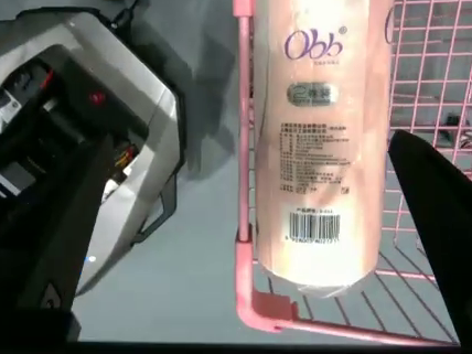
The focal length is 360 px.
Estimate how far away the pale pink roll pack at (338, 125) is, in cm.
20.2
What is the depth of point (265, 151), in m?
0.21
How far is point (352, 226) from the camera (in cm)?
20.5
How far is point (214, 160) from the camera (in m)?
0.99
